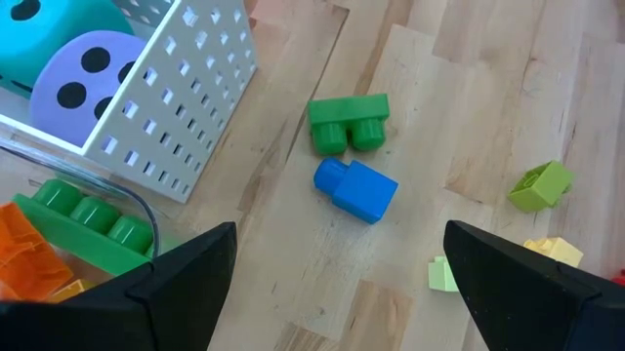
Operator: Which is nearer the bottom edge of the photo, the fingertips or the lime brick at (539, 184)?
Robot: the fingertips
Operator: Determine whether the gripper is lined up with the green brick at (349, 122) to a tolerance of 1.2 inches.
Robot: yep
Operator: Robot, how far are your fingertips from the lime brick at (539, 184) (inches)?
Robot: 7.9 inches
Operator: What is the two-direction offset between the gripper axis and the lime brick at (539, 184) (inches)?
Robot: 6.2 inches right and 1.1 inches down
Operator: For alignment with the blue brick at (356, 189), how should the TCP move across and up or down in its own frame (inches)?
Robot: 0.8 inches right and 1.2 inches down
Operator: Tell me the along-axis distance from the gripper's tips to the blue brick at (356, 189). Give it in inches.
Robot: 4.6 inches
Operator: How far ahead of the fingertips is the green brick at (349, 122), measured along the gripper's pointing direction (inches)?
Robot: 5.9 inches
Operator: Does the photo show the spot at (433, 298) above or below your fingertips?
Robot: below
